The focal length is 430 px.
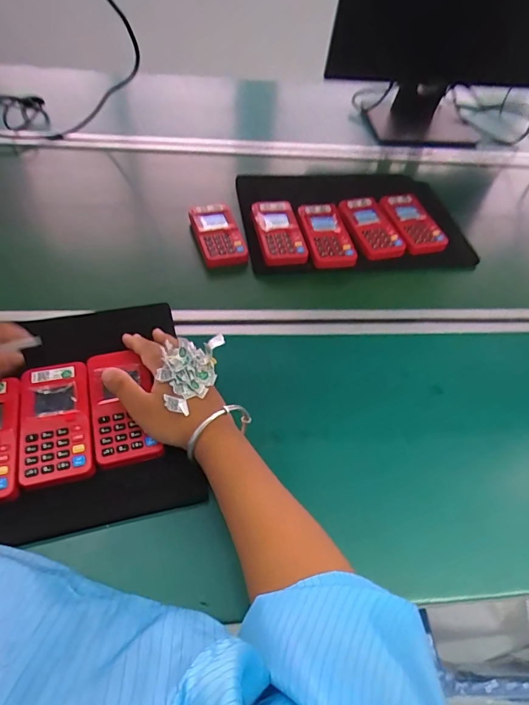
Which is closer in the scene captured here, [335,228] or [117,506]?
[117,506]

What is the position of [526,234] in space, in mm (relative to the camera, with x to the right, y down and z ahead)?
(650, -292, 1075)

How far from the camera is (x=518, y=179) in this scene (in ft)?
3.20

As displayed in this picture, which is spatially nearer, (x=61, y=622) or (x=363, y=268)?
(x=61, y=622)

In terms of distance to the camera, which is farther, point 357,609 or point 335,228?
point 335,228

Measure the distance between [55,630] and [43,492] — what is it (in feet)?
0.66

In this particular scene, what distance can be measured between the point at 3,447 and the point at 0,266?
739 millimetres

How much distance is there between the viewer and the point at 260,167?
31.64 inches

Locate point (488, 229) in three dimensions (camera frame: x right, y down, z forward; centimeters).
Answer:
(55.7, -30.6, 107.7)

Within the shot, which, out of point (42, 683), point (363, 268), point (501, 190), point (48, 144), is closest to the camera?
point (42, 683)

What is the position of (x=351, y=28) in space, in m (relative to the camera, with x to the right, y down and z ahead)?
(0.152, -0.565, 0.753)

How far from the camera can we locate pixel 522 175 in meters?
0.97

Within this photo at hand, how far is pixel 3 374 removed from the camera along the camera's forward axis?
1.399ft

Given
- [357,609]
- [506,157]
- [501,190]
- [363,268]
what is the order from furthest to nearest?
[501,190]
[506,157]
[363,268]
[357,609]

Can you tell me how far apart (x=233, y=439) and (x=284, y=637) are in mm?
171

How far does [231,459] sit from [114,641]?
0.18 metres

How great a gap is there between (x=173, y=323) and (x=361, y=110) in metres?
0.71

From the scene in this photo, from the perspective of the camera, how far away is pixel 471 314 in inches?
22.53

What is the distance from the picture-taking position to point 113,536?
0.38 m

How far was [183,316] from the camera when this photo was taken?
0.53 metres

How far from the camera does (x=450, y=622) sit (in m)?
0.55

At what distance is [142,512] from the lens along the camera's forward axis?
0.39 m

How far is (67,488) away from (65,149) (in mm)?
627
